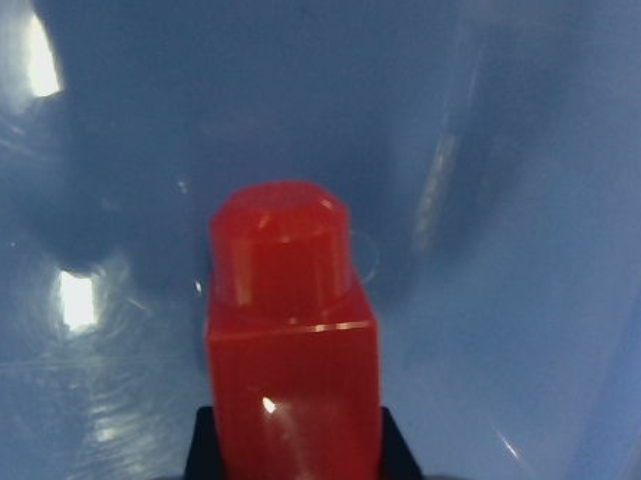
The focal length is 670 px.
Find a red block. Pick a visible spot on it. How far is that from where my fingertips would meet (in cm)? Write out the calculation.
Where the fingertips would meet: at (292, 447), depth ≈ 16.0 cm
Red block: at (293, 358), depth ≈ 12.7 cm
Ahead = object depth - fingertip depth = 12.7 - 16.0 = -3.3 cm
Right of the fingertips ≈ -0.2 cm
Down from the fingertips ≈ -2.9 cm
Distance = sqrt(ahead^2 + right^2 + down^2) = sqrt((-3.3)^2 + (-0.2)^2 + (-2.9)^2) = 4.4 cm
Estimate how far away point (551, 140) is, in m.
0.160
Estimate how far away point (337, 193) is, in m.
0.156
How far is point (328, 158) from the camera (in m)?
0.152
